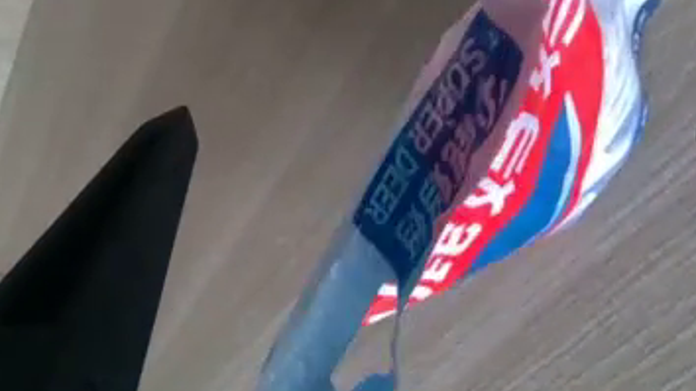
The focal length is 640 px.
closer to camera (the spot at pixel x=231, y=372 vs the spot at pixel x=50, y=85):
the spot at pixel x=231, y=372
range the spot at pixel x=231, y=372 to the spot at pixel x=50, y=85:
24 centimetres
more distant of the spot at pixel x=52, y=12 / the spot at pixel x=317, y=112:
the spot at pixel x=52, y=12
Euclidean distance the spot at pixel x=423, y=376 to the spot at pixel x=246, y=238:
13 centimetres
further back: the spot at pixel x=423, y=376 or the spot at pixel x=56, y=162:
the spot at pixel x=56, y=162
